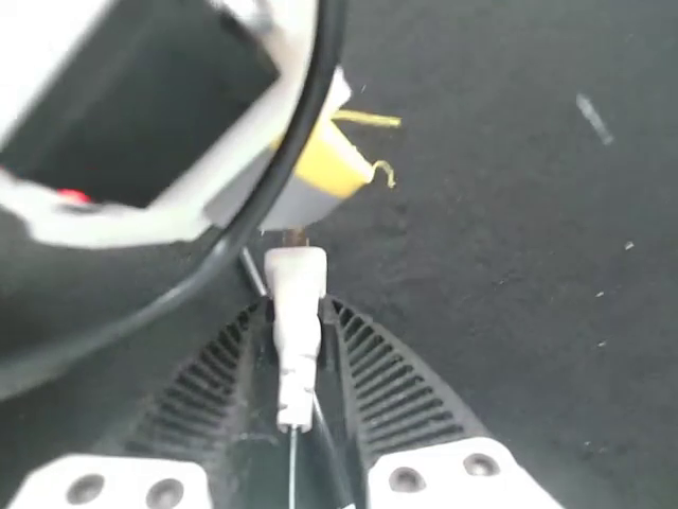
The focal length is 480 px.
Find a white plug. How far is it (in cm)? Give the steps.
Position in the image: (295, 280)
Endpoints: (295, 247), (295, 427)
Apparent span = 427 - 247 = 180 px
Physical span ≈ 4.0 cm
Distance = focal length × physical span / apparent span = 480 × 4.0 / 180 = 10.7 cm
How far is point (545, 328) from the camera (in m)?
0.212
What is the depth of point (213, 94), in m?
0.063
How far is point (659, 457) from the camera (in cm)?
20.3
